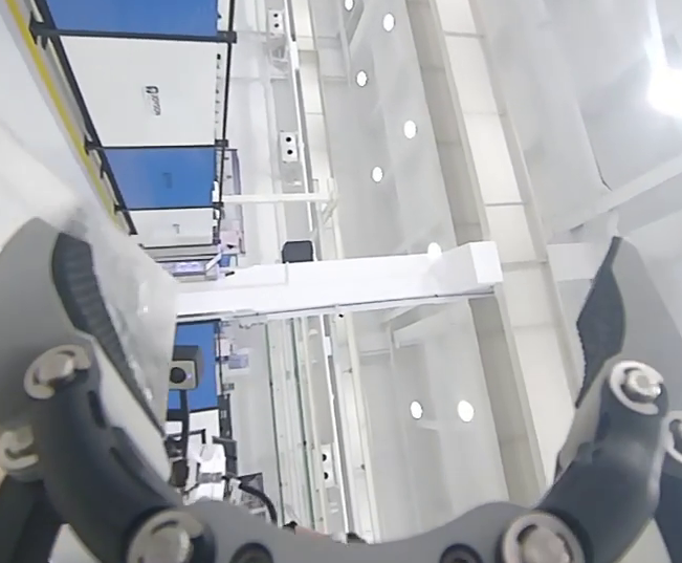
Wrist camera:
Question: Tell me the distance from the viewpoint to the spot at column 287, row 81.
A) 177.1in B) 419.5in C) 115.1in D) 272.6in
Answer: D) 272.6in

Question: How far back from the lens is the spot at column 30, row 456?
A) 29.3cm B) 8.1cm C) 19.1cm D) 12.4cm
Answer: B) 8.1cm

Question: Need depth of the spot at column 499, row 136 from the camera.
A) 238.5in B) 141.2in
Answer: A) 238.5in

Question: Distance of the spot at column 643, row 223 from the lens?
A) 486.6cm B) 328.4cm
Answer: A) 486.6cm

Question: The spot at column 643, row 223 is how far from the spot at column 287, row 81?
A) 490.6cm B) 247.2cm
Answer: A) 490.6cm

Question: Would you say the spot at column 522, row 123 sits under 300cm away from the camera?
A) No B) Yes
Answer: A) No

